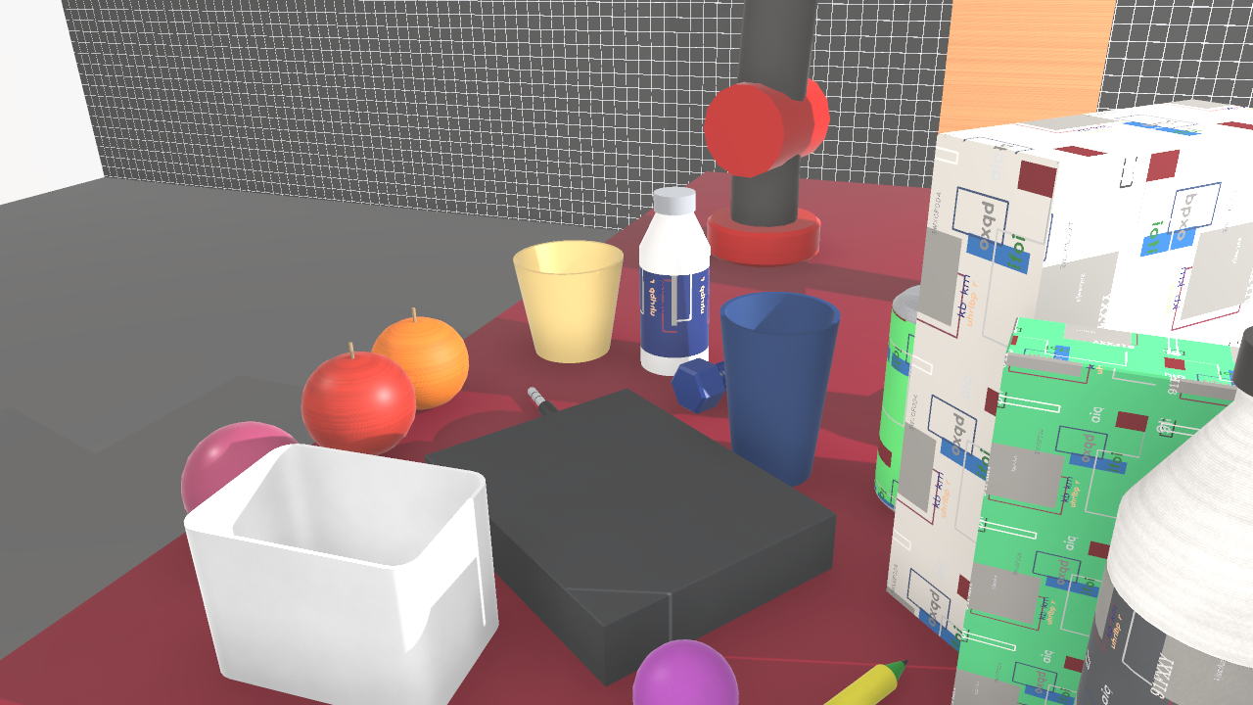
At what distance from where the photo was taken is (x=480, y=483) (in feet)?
1.41

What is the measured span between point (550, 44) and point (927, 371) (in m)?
3.68

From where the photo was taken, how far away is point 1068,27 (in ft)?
6.15

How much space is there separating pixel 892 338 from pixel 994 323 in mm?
135

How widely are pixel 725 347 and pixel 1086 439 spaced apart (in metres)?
0.24

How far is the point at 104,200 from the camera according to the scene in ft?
15.44

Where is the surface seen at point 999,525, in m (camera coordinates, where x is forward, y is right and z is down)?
(0.350, 0.138, 0.064)

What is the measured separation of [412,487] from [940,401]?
24.3cm

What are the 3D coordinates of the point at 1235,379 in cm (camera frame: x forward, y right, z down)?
(26.0, 16.6, 0.7)

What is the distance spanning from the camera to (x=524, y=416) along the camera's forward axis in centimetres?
65.4

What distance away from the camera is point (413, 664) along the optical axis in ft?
1.27

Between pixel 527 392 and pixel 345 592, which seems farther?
pixel 527 392

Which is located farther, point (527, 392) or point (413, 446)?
point (527, 392)

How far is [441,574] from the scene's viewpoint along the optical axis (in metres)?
0.39

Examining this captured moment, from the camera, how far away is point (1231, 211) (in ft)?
1.27

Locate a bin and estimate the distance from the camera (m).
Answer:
(344,602), 0.384 m

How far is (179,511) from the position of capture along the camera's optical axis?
6.989 feet

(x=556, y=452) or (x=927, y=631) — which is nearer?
(x=927, y=631)
